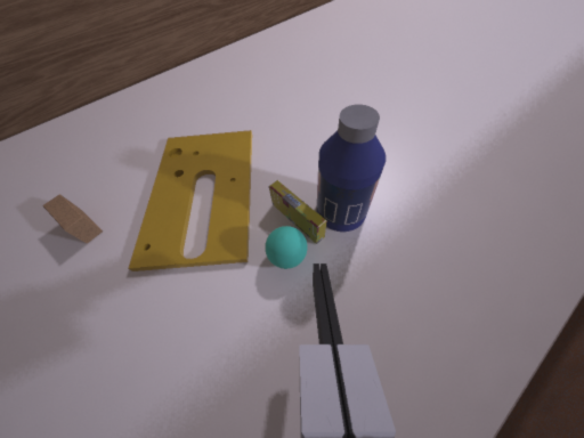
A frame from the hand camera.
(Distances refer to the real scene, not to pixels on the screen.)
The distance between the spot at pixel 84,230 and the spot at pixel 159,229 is 8.2 centimeters.
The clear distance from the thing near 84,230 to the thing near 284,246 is 20.5 centimeters.
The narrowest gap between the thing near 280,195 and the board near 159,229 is 2.8 centimeters.
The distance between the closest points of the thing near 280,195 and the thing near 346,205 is 1.1 centimeters.
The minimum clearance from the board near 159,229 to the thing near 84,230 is 5.1 centimeters.
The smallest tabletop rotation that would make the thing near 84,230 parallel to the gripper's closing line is 38°.
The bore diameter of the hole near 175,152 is 2.0 centimeters.
